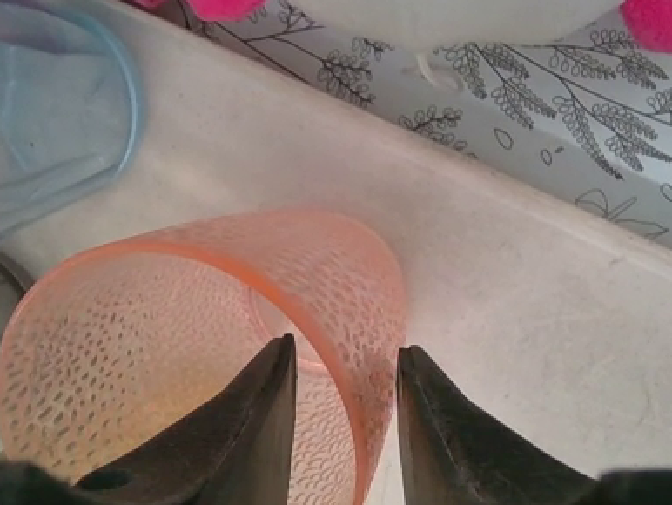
A string stretched from the tray seen at (577, 324) to the orange-pink tumbler seen at (141, 359) would measure 12 cm.
The orange-pink tumbler seen at (141, 359) is at a depth of 17 cm.
In this image, the depth of the tray seen at (577, 324) is roughly 20 cm.
Measured from the camera, the spot at pixel (258, 347) is 21 cm away.
A string stretched from the spot at pixel (4, 209) to the spot at pixel (87, 439) would measure 6 cm.
The depth of the spot at pixel (392, 471) is 23 cm.
Relative to the camera, the spot at pixel (112, 415) sits at a depth of 16 cm.
